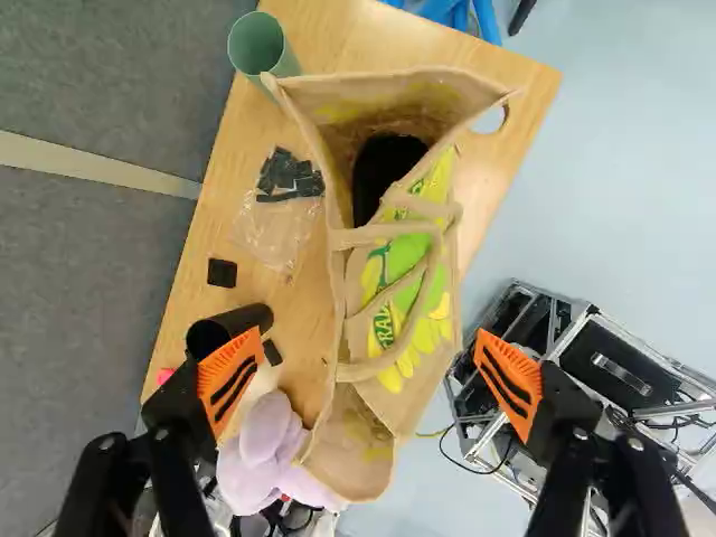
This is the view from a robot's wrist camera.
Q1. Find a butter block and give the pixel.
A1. Not found

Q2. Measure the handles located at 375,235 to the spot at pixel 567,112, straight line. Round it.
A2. ~1.28 metres

